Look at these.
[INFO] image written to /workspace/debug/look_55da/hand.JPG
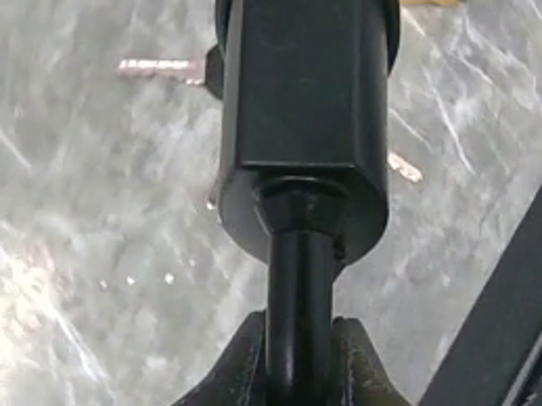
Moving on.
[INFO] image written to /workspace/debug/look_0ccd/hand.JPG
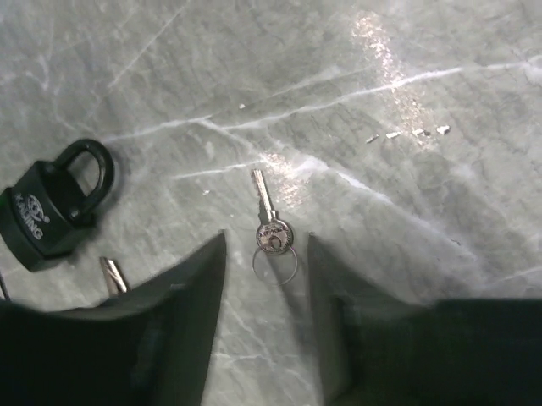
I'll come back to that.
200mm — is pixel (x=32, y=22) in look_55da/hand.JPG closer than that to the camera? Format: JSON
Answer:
{"value": false}
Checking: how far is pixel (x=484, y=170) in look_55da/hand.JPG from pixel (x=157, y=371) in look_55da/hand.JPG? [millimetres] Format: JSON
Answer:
{"value_mm": 166}
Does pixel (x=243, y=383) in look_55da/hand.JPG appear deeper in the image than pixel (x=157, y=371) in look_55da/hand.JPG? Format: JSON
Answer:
{"value": false}
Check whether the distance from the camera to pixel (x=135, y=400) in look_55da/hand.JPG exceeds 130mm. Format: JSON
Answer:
{"value": true}
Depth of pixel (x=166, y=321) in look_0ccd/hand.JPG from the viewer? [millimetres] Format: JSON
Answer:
{"value_mm": 68}
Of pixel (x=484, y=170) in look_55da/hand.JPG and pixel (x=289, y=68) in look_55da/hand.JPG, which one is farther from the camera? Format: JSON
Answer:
{"value": "pixel (x=484, y=170) in look_55da/hand.JPG"}
